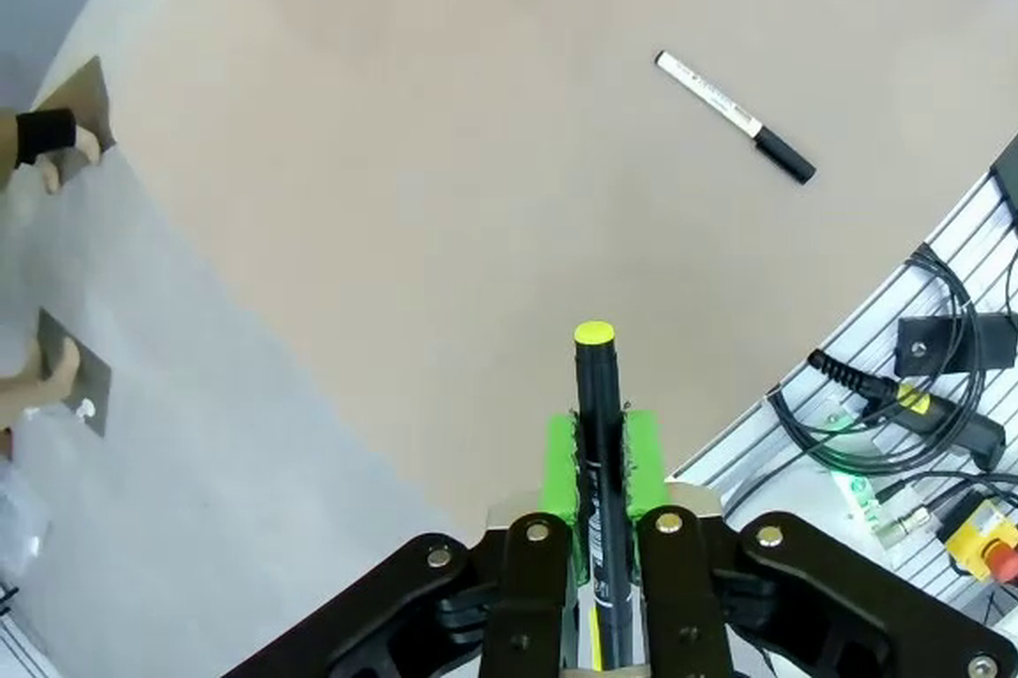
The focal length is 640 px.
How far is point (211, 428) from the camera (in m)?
1.562
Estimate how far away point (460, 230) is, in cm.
47.2
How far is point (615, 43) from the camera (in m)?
0.436
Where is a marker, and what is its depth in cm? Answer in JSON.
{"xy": [713, 96], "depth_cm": 43.1}
